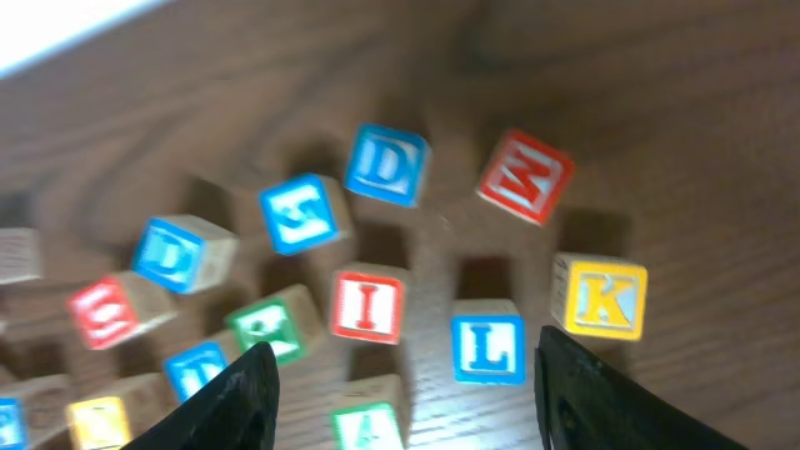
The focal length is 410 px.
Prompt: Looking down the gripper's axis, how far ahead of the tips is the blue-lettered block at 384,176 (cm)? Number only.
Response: 10.0

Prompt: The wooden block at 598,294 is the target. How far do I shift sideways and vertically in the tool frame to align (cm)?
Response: right by 8.3; down by 2.5

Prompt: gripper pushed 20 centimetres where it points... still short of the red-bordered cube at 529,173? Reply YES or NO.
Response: NO

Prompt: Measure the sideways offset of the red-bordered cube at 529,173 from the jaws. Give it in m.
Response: right by 0.055

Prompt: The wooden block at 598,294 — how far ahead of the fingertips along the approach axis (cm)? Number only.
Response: 6.8

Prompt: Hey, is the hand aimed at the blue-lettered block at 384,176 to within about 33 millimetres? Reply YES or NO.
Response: YES

